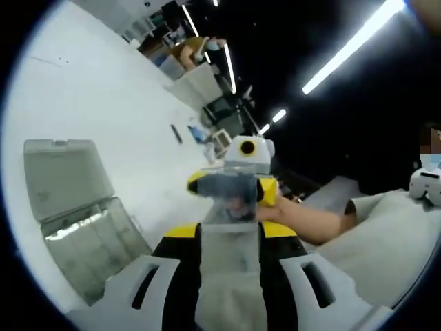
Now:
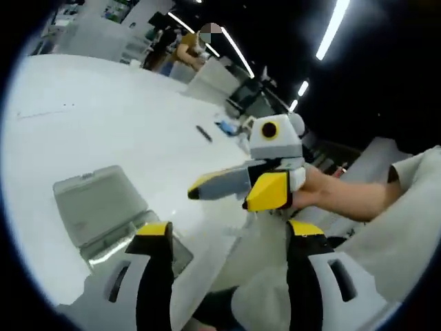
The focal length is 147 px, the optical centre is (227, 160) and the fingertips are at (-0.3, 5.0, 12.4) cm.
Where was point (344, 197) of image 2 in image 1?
[301, 220]
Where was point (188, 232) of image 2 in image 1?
[148, 227]
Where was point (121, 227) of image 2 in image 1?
[84, 208]
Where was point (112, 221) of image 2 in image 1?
[77, 200]
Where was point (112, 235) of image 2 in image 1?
[74, 215]
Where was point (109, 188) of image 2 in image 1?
[80, 163]
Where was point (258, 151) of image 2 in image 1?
[232, 163]
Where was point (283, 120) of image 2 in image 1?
[261, 142]
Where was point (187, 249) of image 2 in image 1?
[147, 244]
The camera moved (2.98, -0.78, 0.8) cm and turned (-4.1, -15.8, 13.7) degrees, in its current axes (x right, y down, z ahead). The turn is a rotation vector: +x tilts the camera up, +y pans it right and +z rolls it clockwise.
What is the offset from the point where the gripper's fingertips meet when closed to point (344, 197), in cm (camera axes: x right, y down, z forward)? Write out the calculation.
Match in image 1: (301, 220)
Lens distortion: too large to triangulate
Depth ≈ 21.3 cm
Right of the camera ≈ 23.0 cm
Down from the camera ≈ 7.3 cm
Offset = (right, down, depth) - fingertips = (23.0, 7.3, 21.3) - (-0.3, 5.0, 12.4) = (23.3, 2.3, 8.9) cm
Between the fingers? no
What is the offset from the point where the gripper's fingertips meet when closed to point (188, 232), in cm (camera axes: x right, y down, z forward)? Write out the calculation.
Match in image 1: (148, 227)
Lens distortion: too large to triangulate
Depth ≈ 29.6 cm
Right of the camera ≈ -8.8 cm
Down from the camera ≈ 16.2 cm
Offset = (right, down, depth) - fingertips = (-8.8, 16.2, 29.6) - (-0.3, 5.0, 12.4) = (-8.5, 11.2, 17.2) cm
Between the fingers? no
